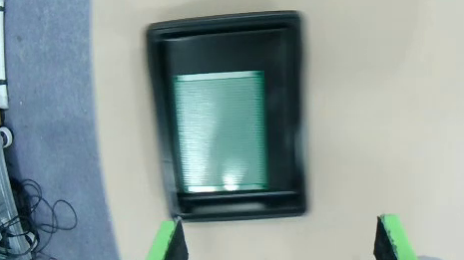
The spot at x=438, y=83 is 0.0 cm above the table.
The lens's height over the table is 33.1 cm.
